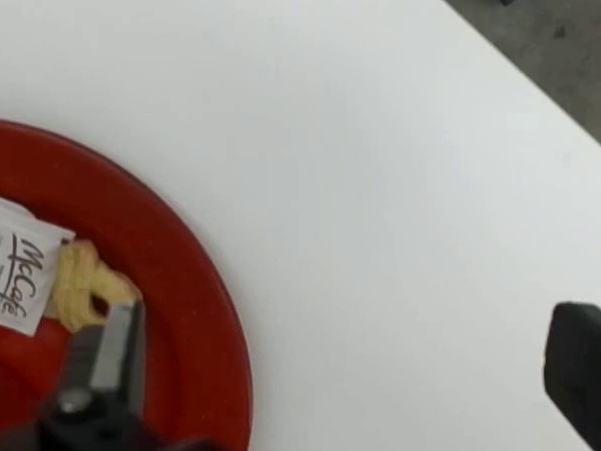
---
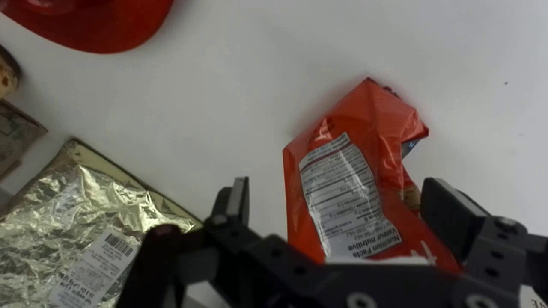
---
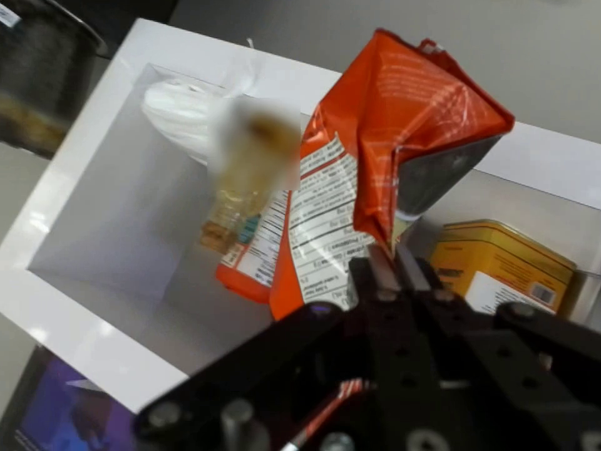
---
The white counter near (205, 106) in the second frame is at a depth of 31.0 cm.
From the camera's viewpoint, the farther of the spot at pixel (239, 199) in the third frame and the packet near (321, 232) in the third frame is the spot at pixel (239, 199) in the third frame.
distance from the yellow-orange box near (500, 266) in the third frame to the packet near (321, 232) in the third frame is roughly 23.5 cm
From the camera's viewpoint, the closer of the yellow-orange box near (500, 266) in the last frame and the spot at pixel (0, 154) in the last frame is the yellow-orange box near (500, 266) in the last frame.
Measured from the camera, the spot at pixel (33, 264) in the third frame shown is 39.2 cm away.
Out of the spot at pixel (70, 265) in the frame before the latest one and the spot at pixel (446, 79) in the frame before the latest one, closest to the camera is the spot at pixel (446, 79) in the frame before the latest one.
